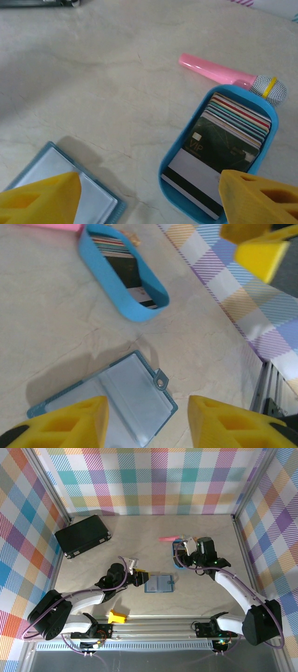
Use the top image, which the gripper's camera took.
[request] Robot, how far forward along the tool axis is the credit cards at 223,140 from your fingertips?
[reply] ~13.7 centimeters
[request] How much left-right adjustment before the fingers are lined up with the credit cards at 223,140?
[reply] 10.2 centimeters to the right
